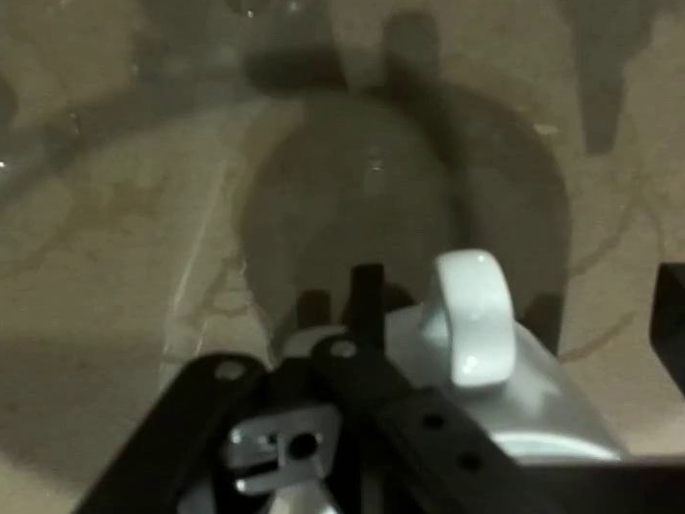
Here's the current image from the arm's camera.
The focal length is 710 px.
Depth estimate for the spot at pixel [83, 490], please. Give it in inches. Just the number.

9.1

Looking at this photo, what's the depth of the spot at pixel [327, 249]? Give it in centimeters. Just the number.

19.9

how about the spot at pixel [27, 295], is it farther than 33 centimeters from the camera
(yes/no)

No.

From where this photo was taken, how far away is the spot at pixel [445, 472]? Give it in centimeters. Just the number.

8.5

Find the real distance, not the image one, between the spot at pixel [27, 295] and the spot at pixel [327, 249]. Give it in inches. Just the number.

3.2

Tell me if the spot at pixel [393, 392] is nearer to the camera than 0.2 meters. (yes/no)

Yes.

